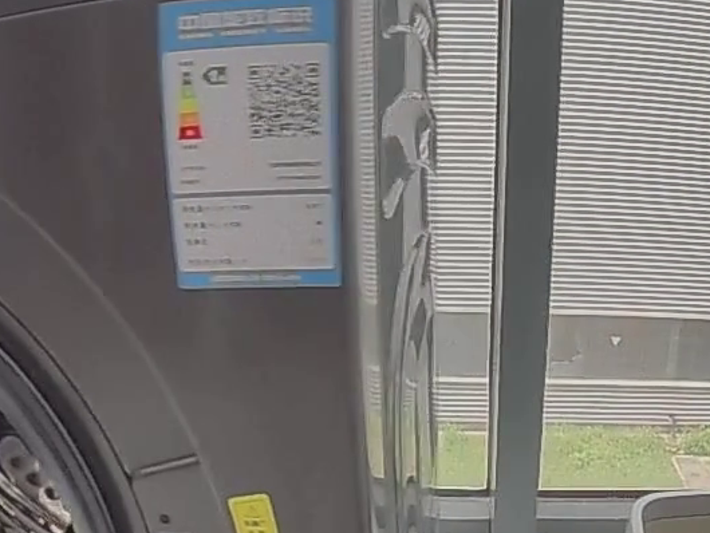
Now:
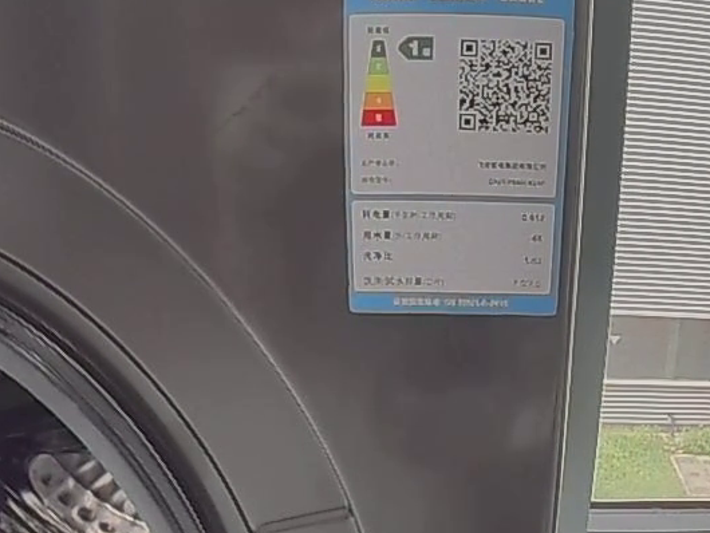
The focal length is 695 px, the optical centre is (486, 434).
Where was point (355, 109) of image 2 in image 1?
[172, 127]
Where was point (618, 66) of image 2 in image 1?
[552, 68]
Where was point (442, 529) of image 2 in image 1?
[277, 476]
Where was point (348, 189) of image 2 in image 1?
[171, 190]
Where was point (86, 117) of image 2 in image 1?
out of view
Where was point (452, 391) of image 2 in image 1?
[265, 354]
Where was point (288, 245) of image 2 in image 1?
[132, 238]
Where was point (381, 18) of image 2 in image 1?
[187, 53]
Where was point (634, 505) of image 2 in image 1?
[589, 494]
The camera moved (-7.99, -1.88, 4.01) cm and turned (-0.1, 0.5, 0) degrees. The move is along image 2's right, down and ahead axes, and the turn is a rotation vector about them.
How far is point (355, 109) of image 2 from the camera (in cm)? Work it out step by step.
In image 1: (172, 127)
Lens distortion: too large to triangulate
Depth by eye ≈ 19.2 cm
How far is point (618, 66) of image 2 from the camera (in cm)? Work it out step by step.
In image 1: (552, 68)
Lens distortion: too large to triangulate
Depth by eye ≈ 74.7 cm
